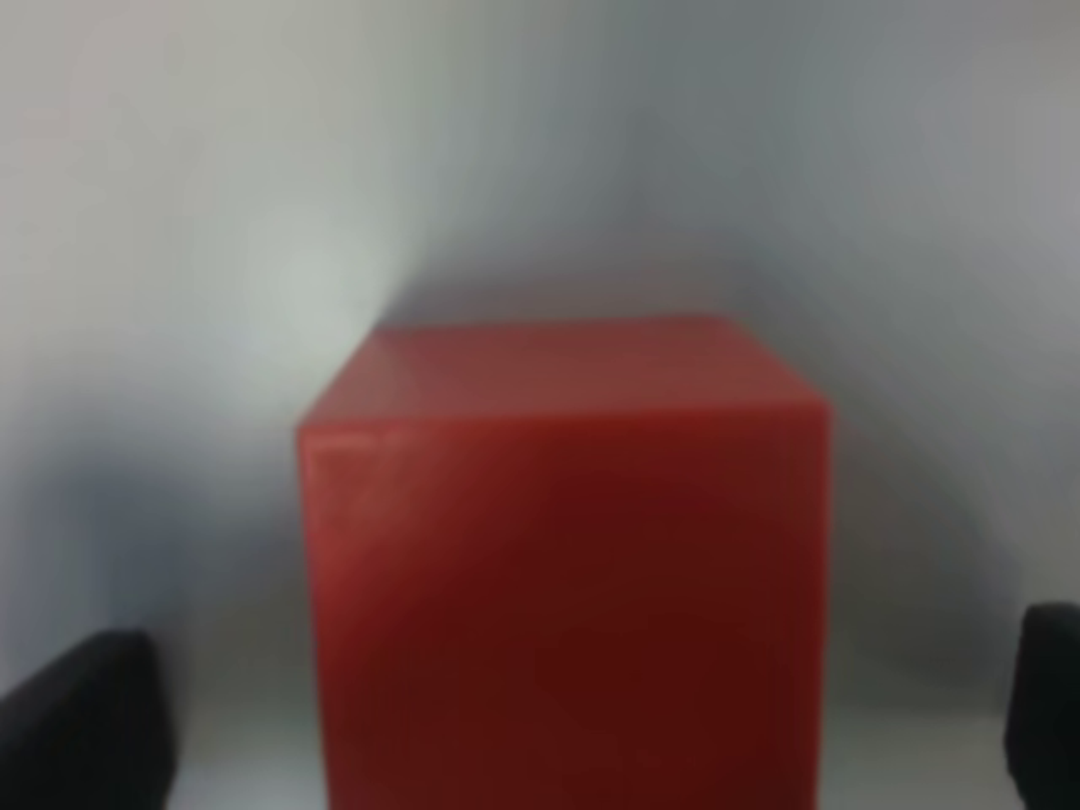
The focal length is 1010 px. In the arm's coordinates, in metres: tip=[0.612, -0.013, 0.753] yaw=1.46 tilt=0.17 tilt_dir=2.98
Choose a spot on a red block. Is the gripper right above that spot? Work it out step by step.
Red block: at (564, 567)
Going straight down, the gripper lands at: (576, 672)
Offset right in the picture ≈ -0.003 m
Offset up in the picture ≈ 0.024 m
Picture right, in the arm's axes = (cos(yaw), sin(yaw)) = (cos(1.46), sin(1.46)) = (0.111, 0.994)
Picture up, in the arm's axes = (-sin(yaw), cos(yaw)) = (-0.994, 0.111)
Move = offset right · picture right + offset up · picture up = -0.003 · (0.111, 0.994) + 0.024 · (-0.994, 0.111) = (-0.024, 0.000) m
Target = tip + move = (0.612, -0.013) + (-0.024, 0.000) = (0.588, -0.013) m
Length of the move = √((-0.024)² + 0.000²) = 0.024 m
Lined up (within 0.02 m)? 0.024 ≥ 0.02, so no
